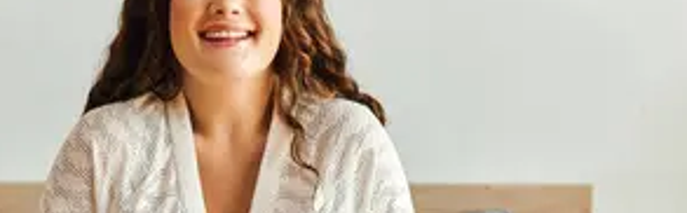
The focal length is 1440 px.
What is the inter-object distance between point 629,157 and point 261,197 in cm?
277

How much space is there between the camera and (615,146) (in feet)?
13.4

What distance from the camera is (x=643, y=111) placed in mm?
4070

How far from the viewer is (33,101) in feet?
12.7

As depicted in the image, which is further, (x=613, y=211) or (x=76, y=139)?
(x=613, y=211)

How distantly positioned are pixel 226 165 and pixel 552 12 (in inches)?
103

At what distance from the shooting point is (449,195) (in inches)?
156

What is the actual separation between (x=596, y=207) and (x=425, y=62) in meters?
0.64

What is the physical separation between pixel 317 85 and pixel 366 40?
2.40 meters

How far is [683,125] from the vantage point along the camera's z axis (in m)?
4.09

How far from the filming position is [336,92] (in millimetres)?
1606

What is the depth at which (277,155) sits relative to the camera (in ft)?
4.89

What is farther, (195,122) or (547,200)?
(547,200)

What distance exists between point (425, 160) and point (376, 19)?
0.41m

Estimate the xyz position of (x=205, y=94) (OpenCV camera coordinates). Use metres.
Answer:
(-0.15, -0.01, 1.52)

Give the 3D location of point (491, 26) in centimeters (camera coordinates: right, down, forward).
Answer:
(41, -22, 400)

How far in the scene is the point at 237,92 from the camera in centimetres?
151

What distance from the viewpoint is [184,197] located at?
1458 millimetres

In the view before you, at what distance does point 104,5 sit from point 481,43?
3.41 ft

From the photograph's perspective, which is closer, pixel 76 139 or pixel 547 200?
pixel 76 139

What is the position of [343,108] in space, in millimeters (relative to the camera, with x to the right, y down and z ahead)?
(0, 3, 1555)
